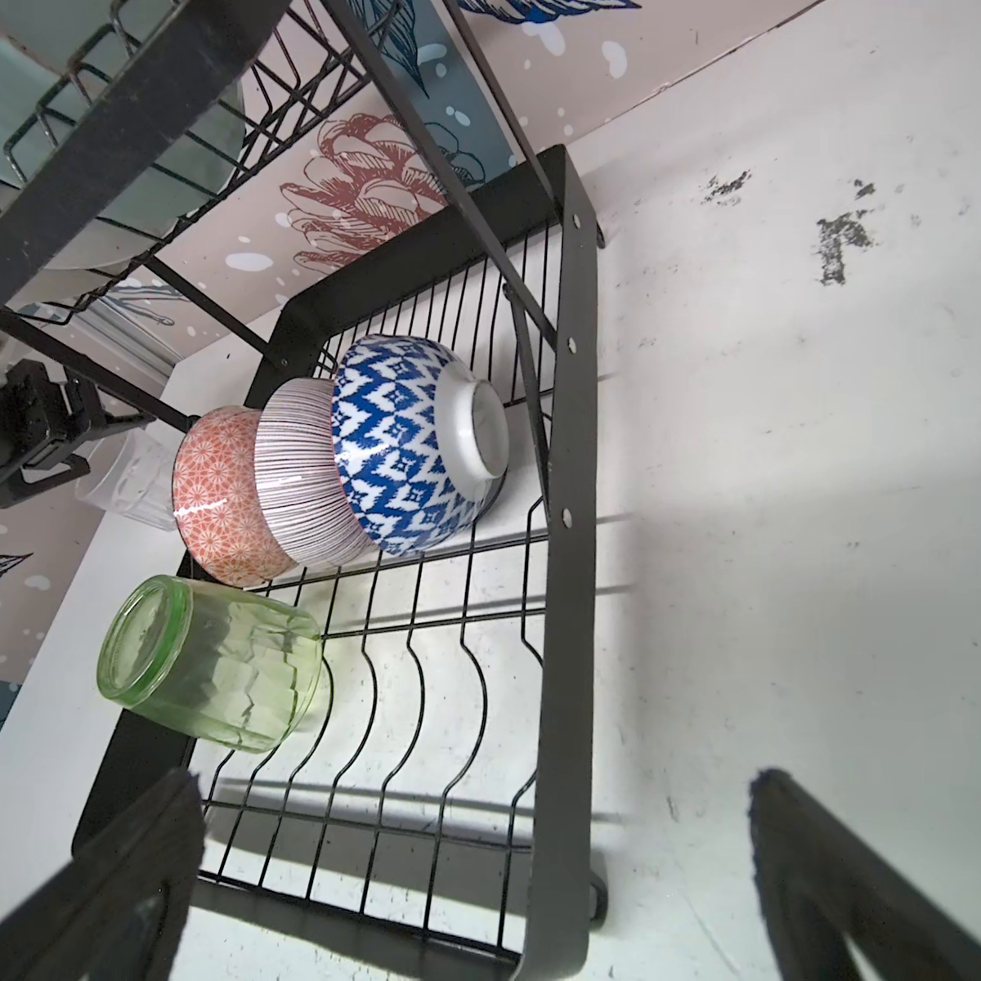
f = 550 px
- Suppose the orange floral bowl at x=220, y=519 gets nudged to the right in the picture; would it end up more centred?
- yes
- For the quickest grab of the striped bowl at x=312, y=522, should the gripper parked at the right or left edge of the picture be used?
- left
